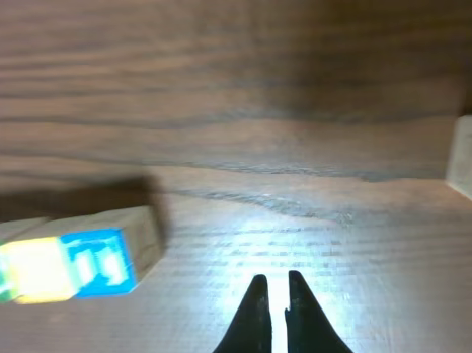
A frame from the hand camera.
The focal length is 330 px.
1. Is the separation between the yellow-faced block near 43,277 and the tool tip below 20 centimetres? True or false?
True
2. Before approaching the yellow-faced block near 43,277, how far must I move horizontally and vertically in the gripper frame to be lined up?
Left: 10.2 centimetres and down: 3.0 centimetres
